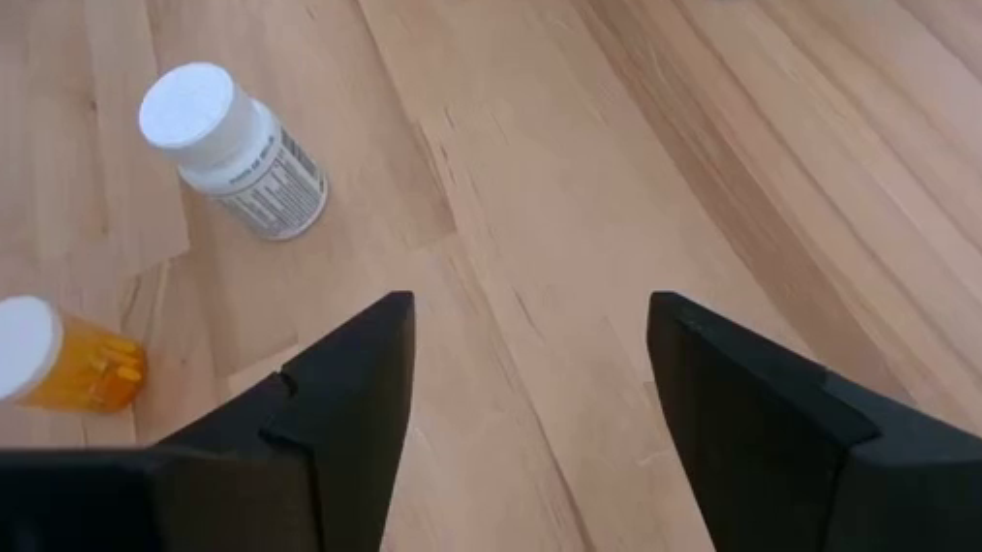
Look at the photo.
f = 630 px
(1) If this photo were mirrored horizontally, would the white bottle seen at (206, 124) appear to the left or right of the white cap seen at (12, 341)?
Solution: Left
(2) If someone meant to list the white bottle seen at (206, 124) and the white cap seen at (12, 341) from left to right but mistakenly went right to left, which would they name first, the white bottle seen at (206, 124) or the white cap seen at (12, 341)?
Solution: The white bottle
